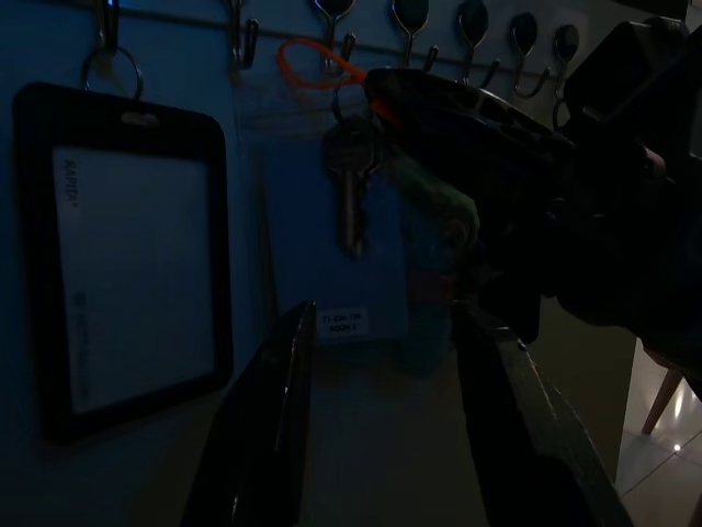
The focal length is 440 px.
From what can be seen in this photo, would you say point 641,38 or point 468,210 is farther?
point 468,210

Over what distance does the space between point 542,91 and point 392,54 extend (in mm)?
126

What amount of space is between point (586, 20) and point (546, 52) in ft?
0.173

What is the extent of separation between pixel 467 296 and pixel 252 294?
0.330ft

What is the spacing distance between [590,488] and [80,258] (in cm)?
15.0

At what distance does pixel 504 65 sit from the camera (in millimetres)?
258

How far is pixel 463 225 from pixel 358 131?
2.59 inches

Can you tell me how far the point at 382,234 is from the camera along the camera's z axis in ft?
0.632

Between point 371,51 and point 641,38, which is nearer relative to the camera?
point 641,38

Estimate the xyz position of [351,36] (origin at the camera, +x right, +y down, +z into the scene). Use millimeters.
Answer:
(1, -97, 194)

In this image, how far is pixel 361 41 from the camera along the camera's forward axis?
0.655 feet

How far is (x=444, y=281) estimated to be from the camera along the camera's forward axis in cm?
20.6

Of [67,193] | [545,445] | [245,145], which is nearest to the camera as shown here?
[545,445]

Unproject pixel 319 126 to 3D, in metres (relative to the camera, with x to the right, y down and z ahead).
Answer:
(-0.012, -0.056, 0.188)

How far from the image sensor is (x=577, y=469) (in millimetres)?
63

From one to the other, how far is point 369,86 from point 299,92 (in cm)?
3.9

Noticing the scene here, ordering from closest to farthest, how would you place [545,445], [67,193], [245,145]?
1. [545,445]
2. [67,193]
3. [245,145]

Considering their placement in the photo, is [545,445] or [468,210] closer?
[545,445]

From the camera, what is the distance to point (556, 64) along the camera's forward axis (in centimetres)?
28.5

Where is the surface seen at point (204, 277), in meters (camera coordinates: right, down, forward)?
(-0.057, 0.007, 0.176)

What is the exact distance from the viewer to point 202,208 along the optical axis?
17.2cm

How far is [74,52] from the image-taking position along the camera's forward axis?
138mm

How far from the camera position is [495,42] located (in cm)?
25.1
